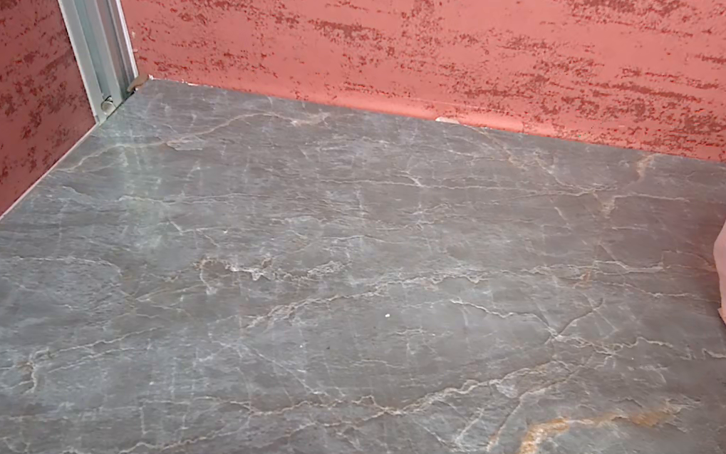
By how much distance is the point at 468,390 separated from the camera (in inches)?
8.82

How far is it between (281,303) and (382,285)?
0.057 m

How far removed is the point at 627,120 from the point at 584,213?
0.141 meters

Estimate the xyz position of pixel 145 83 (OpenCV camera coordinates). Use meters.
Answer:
(-0.185, -0.112, 0.426)

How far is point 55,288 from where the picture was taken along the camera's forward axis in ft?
0.829

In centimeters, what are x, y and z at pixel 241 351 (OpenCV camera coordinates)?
(-5.9, 5.7, 23.2)

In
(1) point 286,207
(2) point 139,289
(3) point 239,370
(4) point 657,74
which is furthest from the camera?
(4) point 657,74

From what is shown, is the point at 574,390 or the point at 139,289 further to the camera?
the point at 139,289

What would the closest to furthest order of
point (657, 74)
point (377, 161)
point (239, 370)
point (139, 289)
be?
point (239, 370) → point (139, 289) → point (377, 161) → point (657, 74)

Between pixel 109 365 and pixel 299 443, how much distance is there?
0.097 metres

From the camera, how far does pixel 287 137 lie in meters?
0.381

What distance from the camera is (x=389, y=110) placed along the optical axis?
0.444m

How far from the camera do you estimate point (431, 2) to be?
0.395 m

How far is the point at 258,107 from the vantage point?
41.3cm

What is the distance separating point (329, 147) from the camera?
0.377 metres

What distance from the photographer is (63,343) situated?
22.8 cm

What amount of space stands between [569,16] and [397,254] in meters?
0.237

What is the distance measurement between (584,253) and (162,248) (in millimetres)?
258

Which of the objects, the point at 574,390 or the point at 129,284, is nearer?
the point at 574,390

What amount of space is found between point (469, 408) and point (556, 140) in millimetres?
268

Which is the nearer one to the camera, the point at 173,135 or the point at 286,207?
the point at 286,207

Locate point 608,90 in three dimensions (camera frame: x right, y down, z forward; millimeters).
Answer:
(207, -106, 413)

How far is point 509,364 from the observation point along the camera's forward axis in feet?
0.778
